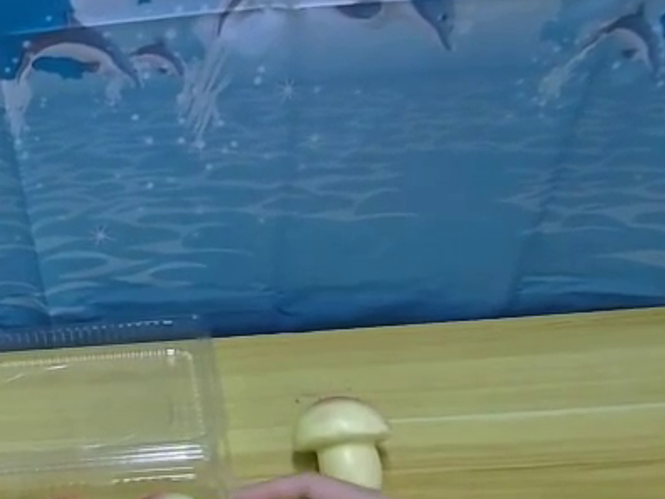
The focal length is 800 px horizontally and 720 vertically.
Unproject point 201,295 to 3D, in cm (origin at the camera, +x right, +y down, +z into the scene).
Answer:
(-11.0, 4.4, 68.3)

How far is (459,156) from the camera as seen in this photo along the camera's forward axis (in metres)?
0.635

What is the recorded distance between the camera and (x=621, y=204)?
27.09 inches

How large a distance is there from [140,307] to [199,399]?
116 mm

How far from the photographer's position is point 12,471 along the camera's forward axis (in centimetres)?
54.3

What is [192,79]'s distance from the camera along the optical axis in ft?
1.817

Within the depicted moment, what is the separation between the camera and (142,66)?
53.5 centimetres

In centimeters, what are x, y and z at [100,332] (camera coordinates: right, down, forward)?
(-20.3, 8.3, 69.0)

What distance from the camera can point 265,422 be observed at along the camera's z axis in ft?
1.990

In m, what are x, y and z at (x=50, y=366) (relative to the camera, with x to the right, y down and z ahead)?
(-0.226, 0.108, 0.624)

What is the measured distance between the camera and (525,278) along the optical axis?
727mm

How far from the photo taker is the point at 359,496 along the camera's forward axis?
41.8cm

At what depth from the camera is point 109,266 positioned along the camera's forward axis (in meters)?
0.651
